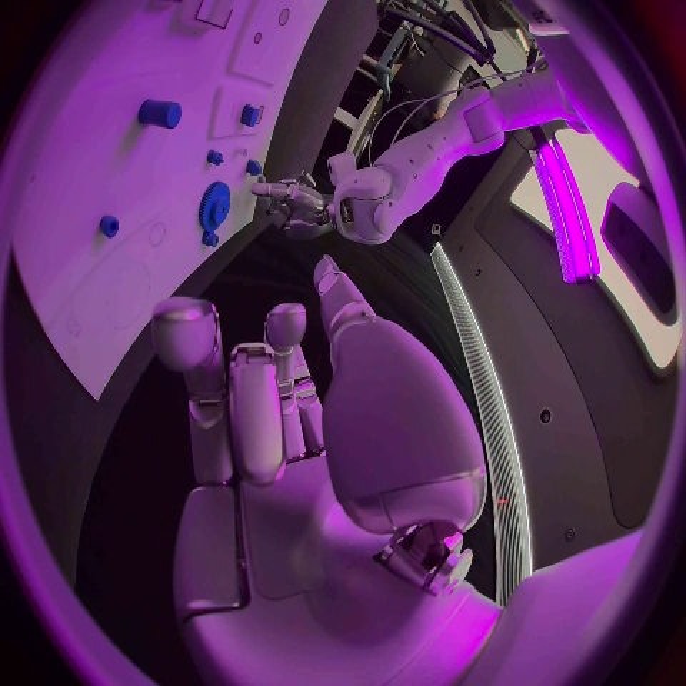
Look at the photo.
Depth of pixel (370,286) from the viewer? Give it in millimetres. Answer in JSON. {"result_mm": 1278}
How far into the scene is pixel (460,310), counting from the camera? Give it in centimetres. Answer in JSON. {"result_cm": 185.8}
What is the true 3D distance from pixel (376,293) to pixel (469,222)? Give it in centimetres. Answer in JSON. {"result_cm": 191.1}
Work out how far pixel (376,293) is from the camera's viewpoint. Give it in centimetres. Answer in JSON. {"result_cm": 127.0}
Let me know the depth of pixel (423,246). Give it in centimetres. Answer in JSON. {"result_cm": 267.8}
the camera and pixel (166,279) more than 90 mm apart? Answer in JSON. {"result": true}
